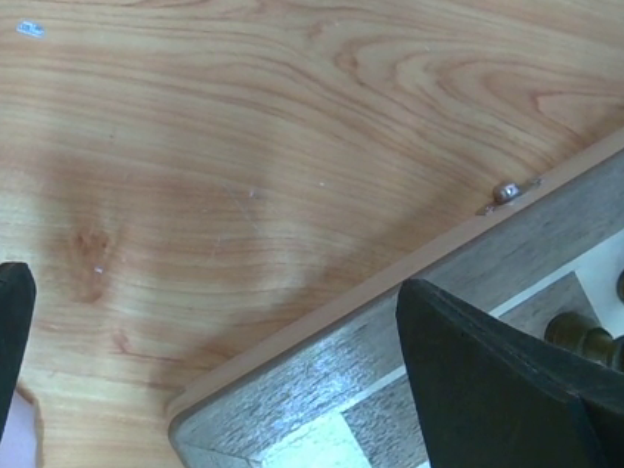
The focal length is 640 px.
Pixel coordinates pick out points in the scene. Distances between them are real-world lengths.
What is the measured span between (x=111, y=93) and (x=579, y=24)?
0.571 feet

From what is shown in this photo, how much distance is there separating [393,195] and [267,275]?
0.177 feet

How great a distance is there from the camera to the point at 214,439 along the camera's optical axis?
20.2cm

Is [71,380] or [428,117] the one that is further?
[428,117]

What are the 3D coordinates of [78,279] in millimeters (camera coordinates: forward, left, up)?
(211, 80, -16)

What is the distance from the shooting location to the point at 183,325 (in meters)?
0.222

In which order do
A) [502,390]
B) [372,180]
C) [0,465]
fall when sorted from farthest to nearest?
[372,180] > [0,465] > [502,390]

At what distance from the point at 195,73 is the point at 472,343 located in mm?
144

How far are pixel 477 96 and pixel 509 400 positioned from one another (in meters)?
0.166

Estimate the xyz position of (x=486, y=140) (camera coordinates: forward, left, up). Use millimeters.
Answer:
(245, -63, 34)

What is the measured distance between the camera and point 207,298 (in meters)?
0.223

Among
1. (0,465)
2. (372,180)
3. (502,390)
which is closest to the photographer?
(502,390)

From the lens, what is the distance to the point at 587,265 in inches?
9.08

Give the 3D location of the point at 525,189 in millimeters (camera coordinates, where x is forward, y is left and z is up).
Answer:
(242, -75, 16)

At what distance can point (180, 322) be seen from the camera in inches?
8.72

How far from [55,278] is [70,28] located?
0.085 meters

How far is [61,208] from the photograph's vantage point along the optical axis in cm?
20.7

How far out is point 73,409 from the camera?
214 millimetres

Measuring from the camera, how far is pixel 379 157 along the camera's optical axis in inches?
9.24

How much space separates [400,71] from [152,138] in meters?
0.092

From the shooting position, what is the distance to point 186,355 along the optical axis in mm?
223

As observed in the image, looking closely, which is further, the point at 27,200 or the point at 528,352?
the point at 27,200
